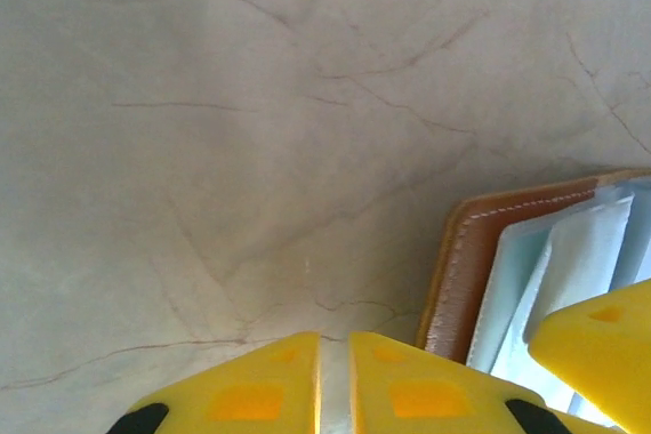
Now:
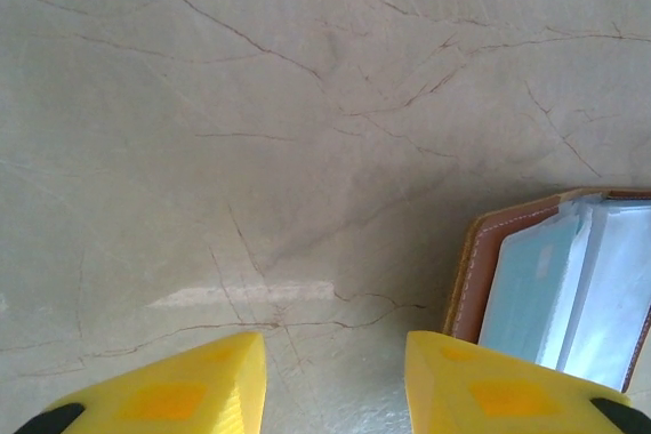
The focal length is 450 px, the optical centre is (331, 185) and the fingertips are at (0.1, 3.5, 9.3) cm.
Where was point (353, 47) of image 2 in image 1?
out of view
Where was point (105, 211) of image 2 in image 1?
out of view
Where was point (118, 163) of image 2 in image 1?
[2, 144]
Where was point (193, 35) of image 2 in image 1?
out of view
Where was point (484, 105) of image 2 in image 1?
[513, 65]
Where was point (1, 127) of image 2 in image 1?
out of view
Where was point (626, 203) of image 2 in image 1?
out of view
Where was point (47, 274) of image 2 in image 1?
out of view
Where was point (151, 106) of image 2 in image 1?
[43, 64]
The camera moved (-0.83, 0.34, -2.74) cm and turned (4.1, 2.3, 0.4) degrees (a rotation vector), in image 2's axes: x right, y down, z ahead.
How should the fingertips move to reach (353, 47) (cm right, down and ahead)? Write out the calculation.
Same point in image 1: out of view, so can't triangulate
Depth by eye ≈ 11.0 cm
Right of the camera = (x - centre x) * depth / focal length = (353 - 331) * 11.0 / 450 = 0.5 cm
Down from the camera = (y - centre y) * depth / focal length = (47 - 185) * 11.0 / 450 = -3.4 cm
From the fingertips = (right, down, depth) - fingertips = (0.5, -3.4, 11.0) - (0.1, 3.5, 9.3) = (0.4, -6.9, 1.7) cm
Would closing now pinch that exact spot? no
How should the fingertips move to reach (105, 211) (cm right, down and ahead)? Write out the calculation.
Same point in image 1: out of view, so can't triangulate
Depth by eye ≈ 9.5 cm
Right of the camera = (x - centre x) * depth / focal length = (105 - 331) * 9.5 / 450 = -4.8 cm
Down from the camera = (y - centre y) * depth / focal length = (211 - 185) * 9.5 / 450 = 0.5 cm
From the fingertips = (right, down, depth) - fingertips = (-4.8, 0.5, 9.5) - (0.1, 3.5, 9.3) = (-4.9, -3.0, 0.2) cm
Would closing now pinch that exact spot? no
